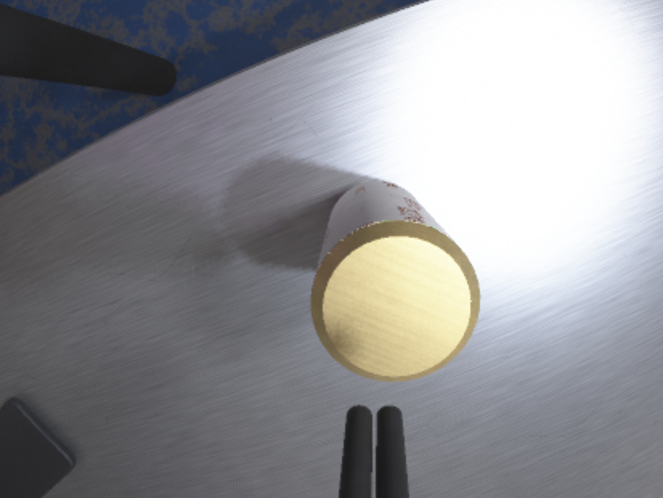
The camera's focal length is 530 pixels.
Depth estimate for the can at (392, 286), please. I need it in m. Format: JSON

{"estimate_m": 0.15}

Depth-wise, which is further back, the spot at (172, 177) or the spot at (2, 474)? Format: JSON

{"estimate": "spot at (2, 474)"}

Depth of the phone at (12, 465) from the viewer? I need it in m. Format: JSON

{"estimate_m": 0.33}

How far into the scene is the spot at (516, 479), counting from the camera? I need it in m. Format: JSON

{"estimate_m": 0.32}

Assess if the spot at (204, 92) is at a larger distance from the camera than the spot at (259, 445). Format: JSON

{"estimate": false}

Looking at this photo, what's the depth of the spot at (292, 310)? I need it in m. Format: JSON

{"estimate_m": 0.30}

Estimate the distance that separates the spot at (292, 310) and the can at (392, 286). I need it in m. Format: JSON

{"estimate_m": 0.15}

